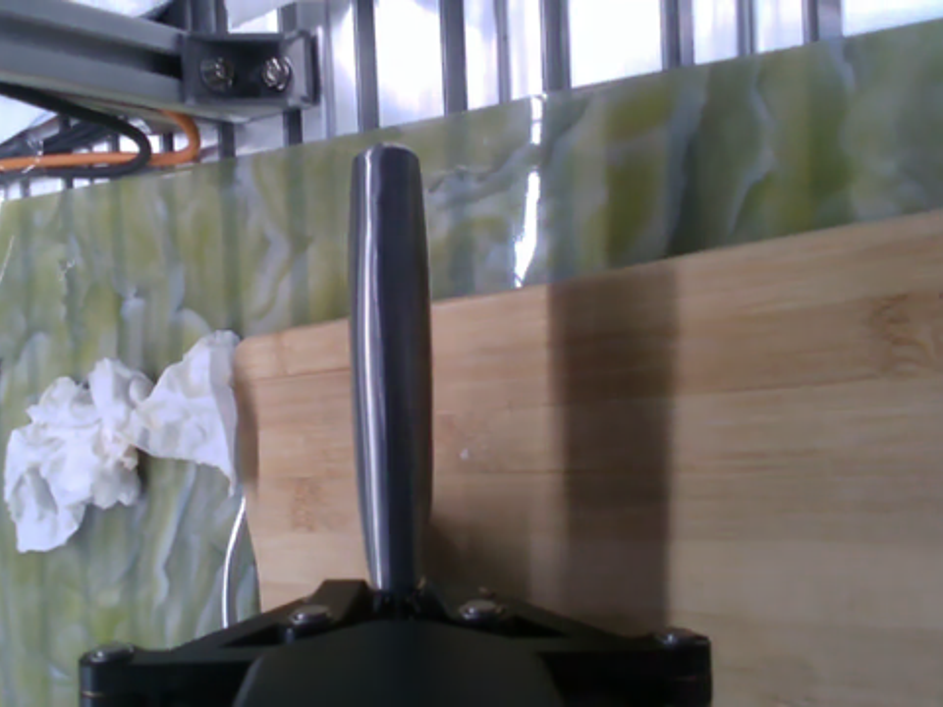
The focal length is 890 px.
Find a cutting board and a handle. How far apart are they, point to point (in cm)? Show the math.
Cutting board: pixel (733, 419), depth ≈ 23.9 cm
Handle: pixel (389, 277), depth ≈ 15.3 cm
Difference across the image ≈ 9.6 cm
Depth difference = 23.9 − 15.3 = 8.6 cm
Straight-line distance = √(difference across the image² + depth difference²) = √(9.6² + 8.6²) = 12.9 cm
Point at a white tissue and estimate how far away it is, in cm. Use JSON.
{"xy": [105, 419], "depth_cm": 41.6}
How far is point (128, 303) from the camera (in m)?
0.426
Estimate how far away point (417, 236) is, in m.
0.156
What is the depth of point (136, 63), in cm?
32.9
